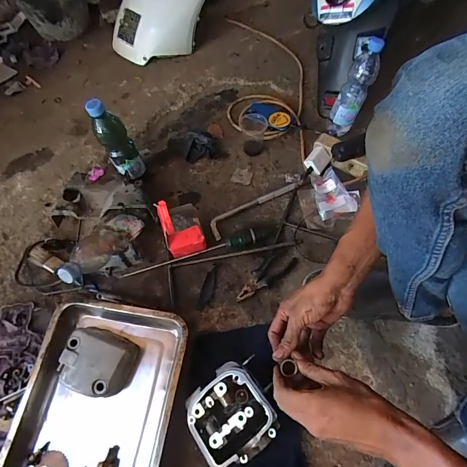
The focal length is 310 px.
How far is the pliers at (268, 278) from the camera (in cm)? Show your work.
Edge pixels: (237, 302), (294, 256)
Real span parallel to the image plane: about 15.5 cm
Span in the image = sqrt((294 - 237)^2 + (302 - 256)^2) = 73 px
Depth = focal length * real span / span in the image = 310 * 15.5 / 73 = 65.8 cm
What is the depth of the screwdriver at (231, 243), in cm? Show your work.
Edge pixels: (119, 278), (275, 226)
Real span parallel to the image plane: about 36.8 cm
Span in the image = sqrt((275 - 119)^2 + (278 - 226)^2) = 164 px
Depth = focal length * real span / span in the image = 310 * 36.8 / 164 = 69.6 cm
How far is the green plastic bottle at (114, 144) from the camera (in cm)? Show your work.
Edge pixels: (91, 98), (138, 179)
Real span parallel to the image plane: about 20.8 cm
Span in the image = sqrt((138 - 91)^2 + (179 - 98)^2) = 94 px
Depth = focal length * real span / span in the image = 310 * 20.8 / 94 = 68.6 cm
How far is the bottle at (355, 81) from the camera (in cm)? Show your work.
Edge pixels: (381, 37), (332, 135)
Real span parallel to the image plane: about 27.4 cm
Span in the image = sqrt((381 - 332)^2 + (135 - 37)^2) = 110 px
Depth = focal length * real span / span in the image = 310 * 27.4 / 110 = 77.2 cm
